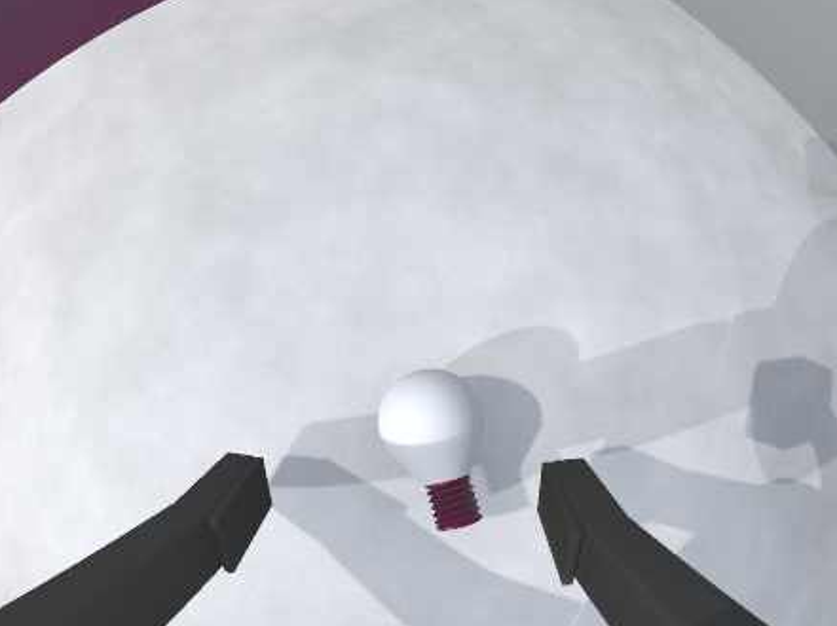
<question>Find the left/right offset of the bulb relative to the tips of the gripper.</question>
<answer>right: 0.009 m</answer>
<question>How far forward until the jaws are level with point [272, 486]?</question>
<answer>0.007 m</answer>
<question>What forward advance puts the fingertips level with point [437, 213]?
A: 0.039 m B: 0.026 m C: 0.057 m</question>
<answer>C</answer>
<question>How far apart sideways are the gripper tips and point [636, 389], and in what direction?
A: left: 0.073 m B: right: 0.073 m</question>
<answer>B</answer>
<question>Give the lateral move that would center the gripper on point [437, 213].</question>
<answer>right: 0.009 m</answer>
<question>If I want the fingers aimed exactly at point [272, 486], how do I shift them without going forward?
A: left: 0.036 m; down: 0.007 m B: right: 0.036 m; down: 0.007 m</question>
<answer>A</answer>
